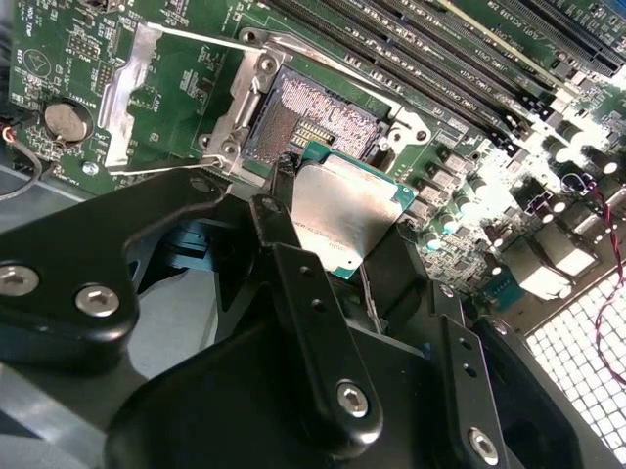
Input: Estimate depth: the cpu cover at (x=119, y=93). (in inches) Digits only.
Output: 5.1
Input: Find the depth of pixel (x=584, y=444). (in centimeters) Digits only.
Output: 8.2
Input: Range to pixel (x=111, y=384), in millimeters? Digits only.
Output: 61
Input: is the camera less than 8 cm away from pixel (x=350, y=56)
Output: no
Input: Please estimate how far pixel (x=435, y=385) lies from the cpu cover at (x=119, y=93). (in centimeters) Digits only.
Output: 13.1
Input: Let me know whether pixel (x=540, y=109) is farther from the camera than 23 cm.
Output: no
